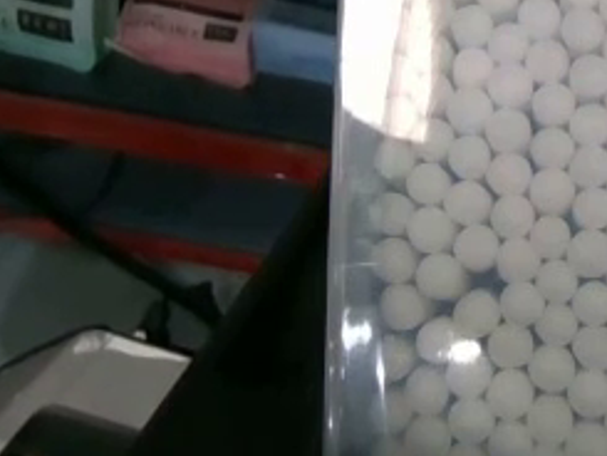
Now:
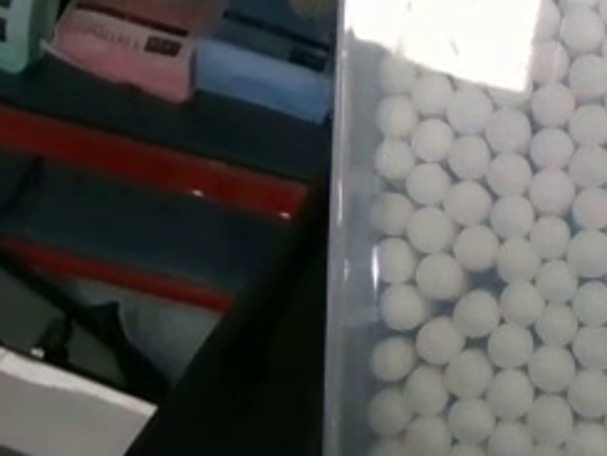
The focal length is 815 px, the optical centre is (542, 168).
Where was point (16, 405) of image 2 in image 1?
[127, 384]
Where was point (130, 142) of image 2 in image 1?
[199, 130]
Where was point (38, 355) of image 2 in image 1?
[141, 337]
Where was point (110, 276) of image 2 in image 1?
[202, 257]
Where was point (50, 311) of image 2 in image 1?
[150, 293]
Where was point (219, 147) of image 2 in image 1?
[284, 128]
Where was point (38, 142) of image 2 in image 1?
[114, 137]
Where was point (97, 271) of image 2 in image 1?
[190, 253]
